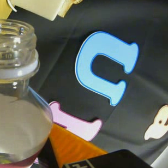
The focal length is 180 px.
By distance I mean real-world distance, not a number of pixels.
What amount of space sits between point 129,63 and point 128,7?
327mm

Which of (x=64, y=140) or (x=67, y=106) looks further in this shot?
(x=67, y=106)

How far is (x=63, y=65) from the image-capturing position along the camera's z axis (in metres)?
0.743

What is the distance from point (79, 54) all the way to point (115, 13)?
0.313 m

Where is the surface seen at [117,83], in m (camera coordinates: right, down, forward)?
(0.163, 0.005, 0.852)

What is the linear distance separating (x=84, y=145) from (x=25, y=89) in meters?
0.061

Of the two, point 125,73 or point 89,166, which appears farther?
point 125,73

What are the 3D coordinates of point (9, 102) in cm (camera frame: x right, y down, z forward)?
(-3.7, 1.2, 8.5)

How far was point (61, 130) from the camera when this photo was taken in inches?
5.15

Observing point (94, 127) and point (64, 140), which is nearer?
point (64, 140)

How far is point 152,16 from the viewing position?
929 mm

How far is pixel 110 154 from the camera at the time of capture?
0.327 feet

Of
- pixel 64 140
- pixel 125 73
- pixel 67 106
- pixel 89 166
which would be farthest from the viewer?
pixel 125 73

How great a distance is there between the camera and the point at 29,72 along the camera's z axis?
79 millimetres

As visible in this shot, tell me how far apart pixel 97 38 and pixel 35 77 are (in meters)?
0.344

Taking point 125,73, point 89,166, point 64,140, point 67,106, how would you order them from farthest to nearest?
point 125,73, point 67,106, point 64,140, point 89,166

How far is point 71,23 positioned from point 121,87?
1.362ft

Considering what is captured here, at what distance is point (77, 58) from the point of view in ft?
2.512

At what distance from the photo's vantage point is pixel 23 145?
0.299ft

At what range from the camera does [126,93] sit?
0.880 m

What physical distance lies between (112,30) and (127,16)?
142 mm

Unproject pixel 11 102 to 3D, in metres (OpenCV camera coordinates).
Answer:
(-0.036, 0.012, 0.086)

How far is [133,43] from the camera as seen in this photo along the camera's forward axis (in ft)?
2.880
